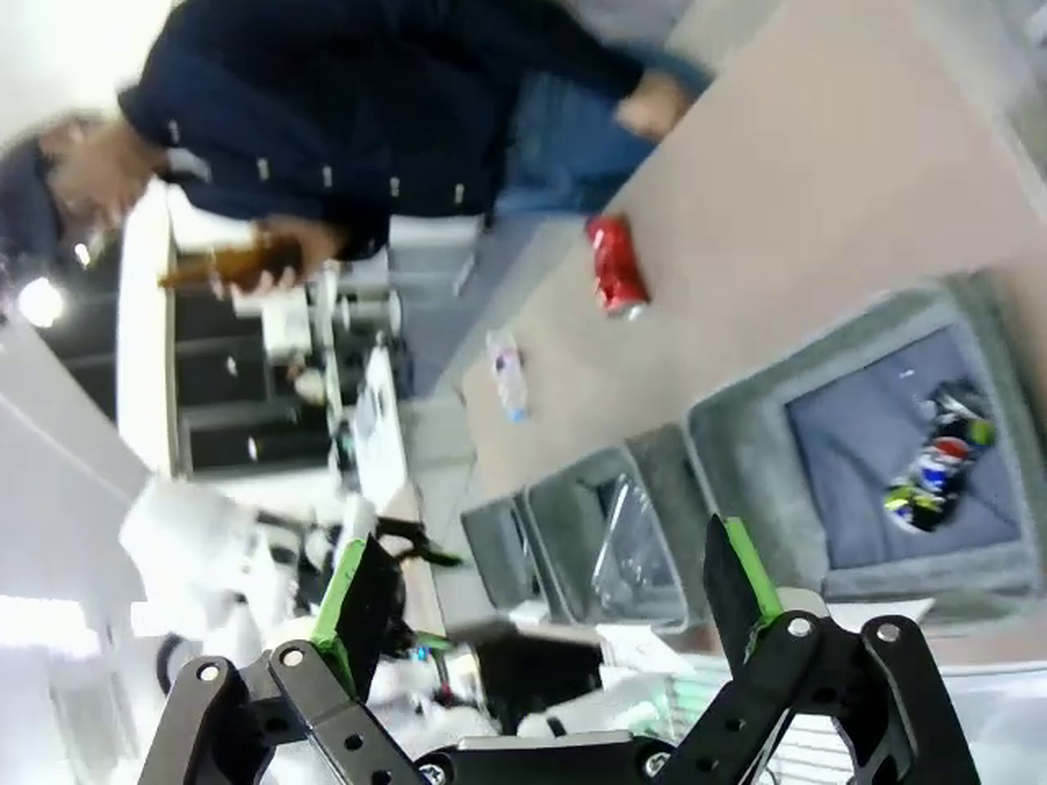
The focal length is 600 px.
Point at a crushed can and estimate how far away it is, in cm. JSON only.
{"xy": [928, 463], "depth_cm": 37.6}
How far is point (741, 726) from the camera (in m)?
0.08
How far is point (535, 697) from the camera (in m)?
1.94
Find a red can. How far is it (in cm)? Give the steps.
Position in the image: (615, 264)
Edges: (600, 214), (629, 315)
Size in pixels = √((629 - 600)² + (315 - 214)²) = 105 px
Actual size ≈ 13.1 cm
Distance from the camera = focal length × actual size / size in pixels = 600 × 13.1 / 105 = 74.9 cm
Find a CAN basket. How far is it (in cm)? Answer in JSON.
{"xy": [732, 460], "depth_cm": 52.3}
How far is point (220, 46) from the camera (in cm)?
55.8
